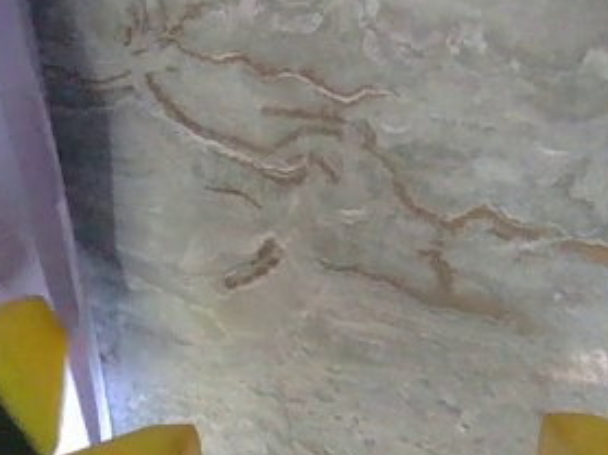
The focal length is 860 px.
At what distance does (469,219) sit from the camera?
0.139m

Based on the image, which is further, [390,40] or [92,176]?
[92,176]

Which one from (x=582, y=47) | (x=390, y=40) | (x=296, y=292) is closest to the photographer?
(x=582, y=47)

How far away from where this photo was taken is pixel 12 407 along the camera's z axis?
189 millimetres

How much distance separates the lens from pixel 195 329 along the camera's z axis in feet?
0.693

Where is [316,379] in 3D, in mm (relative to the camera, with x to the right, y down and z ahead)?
(3, 31, 182)

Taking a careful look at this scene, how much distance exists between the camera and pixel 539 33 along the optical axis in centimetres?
11.9

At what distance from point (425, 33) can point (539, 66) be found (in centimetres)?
2.1

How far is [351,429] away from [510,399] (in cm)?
4.4

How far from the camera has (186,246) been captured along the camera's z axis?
0.203 meters

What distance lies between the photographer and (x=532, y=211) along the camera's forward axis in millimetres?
129

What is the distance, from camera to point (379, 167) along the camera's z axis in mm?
150

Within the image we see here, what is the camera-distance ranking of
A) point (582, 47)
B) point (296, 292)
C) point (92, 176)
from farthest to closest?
point (92, 176), point (296, 292), point (582, 47)

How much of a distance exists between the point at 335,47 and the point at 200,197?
0.192 feet

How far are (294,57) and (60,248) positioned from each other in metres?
0.111

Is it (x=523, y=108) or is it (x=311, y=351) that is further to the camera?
(x=311, y=351)

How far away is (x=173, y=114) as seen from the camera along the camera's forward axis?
0.192 m

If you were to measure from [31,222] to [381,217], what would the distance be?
13.0cm

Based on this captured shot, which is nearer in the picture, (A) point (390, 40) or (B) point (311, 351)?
(A) point (390, 40)

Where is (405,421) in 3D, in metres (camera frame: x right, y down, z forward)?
(0.019, 0.036, 0.165)

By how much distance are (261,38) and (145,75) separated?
0.141ft

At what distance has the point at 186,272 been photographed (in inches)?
8.12

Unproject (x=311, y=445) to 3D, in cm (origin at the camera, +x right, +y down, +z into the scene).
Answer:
(0.2, 4.6, 19.0)
